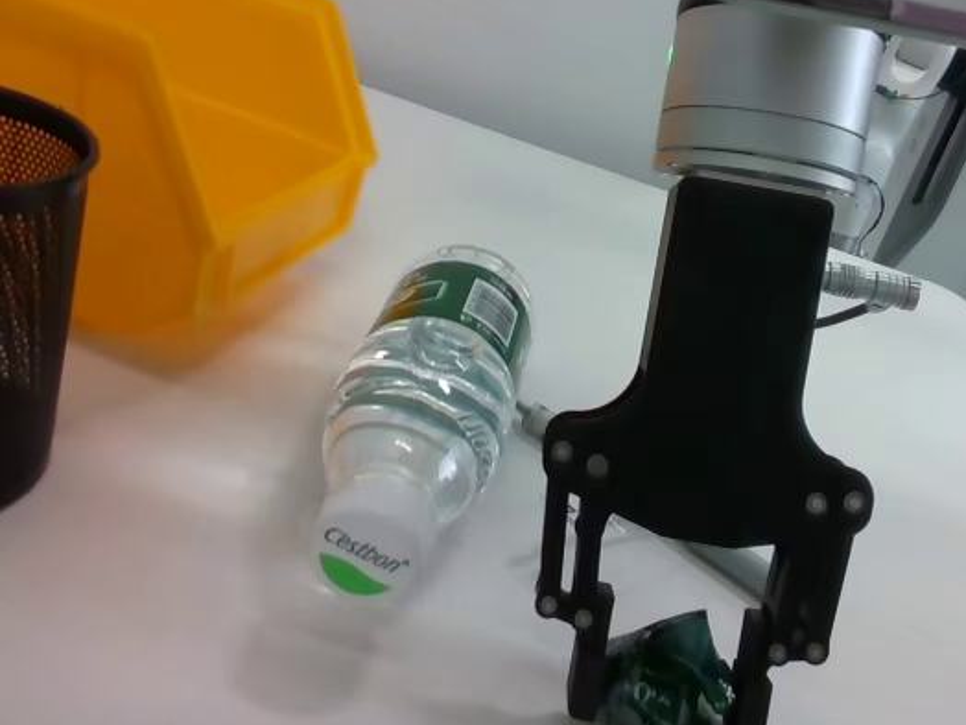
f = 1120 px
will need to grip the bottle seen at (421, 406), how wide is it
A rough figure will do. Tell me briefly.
It's about 6 centimeters across.
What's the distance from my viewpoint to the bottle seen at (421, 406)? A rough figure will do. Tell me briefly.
Around 35 centimeters.
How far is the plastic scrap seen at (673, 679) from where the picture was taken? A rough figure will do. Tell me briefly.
The plastic scrap seen at (673, 679) sits about 31 centimeters away.
